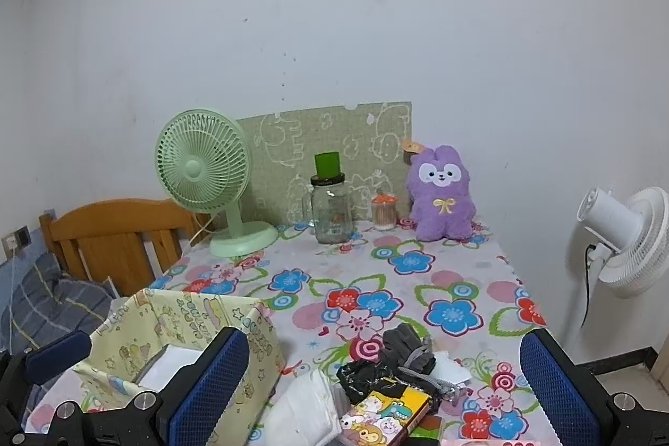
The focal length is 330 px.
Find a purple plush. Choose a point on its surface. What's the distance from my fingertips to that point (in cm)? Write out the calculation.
Where the fingertips would meet: pixel (386, 327), depth ~ 12.9 cm
Purple plush: pixel (440, 192), depth ~ 65.6 cm
Ahead = object depth - fingertip depth = 65.6 - 12.9 = 52.7 cm
Right of the fingertips ~ 11.4 cm
Down from the fingertips ~ -12.7 cm
Total distance = sqrt(ahead**2 + right**2 + down**2) = sqrt(52.7**2 + 11.4**2 + (-12.7)**2) = 55.4 cm
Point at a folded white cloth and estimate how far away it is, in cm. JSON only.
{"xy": [302, 421], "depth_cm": 23.2}
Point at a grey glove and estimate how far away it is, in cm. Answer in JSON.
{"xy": [408, 346], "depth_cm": 32.6}
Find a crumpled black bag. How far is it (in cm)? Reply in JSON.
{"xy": [365, 376], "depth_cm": 30.4}
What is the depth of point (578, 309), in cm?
89.9
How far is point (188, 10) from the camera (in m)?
0.593
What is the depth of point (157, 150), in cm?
53.2
